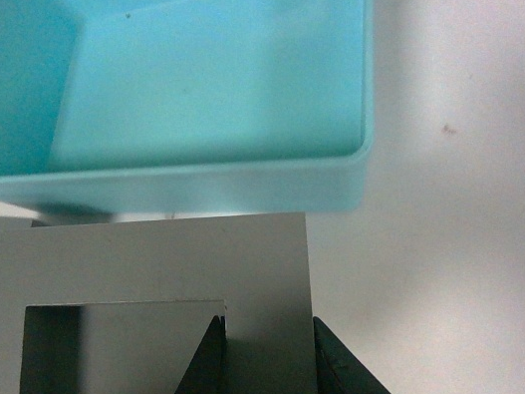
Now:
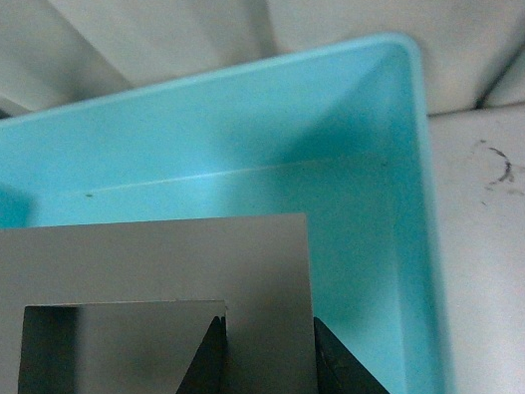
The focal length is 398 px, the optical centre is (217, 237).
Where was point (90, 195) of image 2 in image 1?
[129, 15]
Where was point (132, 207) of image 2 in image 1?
[163, 24]
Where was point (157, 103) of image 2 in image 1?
out of view
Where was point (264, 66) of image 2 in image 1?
out of view
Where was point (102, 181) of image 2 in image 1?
[140, 1]
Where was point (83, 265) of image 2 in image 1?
moved
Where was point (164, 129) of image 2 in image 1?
out of view
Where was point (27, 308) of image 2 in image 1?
on the gripper
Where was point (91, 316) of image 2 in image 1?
moved
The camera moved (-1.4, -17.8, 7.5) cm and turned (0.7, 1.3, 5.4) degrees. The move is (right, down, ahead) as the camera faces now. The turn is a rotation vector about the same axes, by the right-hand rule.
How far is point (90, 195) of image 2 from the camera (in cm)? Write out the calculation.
Same point in image 1: (129, 15)
Lens distortion: small
With the camera's turn undone = (129, 15) rotated by (-0.7, -1.3, -5.4) degrees = (100, 30)
Disparity in y = 30 − 195 = -165 px
Pixels from centre = 30 − 237 = -207 px
Depth = (focal length × move down − pixels from centre × move ahead) ÷ disparity = (398 × (-17.8) − (-207) × 7.5) ÷ (-165) = (-7084.4 − (-1552.5)) ÷ (-165) = -5531.9 ÷ (-165) = 33.5 cm
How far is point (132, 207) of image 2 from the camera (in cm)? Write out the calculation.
Same point in image 1: (163, 24)
Lens distortion: small
With the camera's turn undone = (163, 24) rotated by (-0.7, -1.3, -5.4) degrees = (135, 36)
Disparity in y = 36 − 207 = -171 px
Pixels from centre = 36 − 237 = -201 px
Depth = (focal length × move down − pixels from centre × move ahead) ÷ disparity = (398 × (-17.8) − (-201) × 7.5) ÷ (-171) = (-7084.4 − (-1507.5)) ÷ (-171) = -5576.9 ÷ (-171) = 32.6 cm
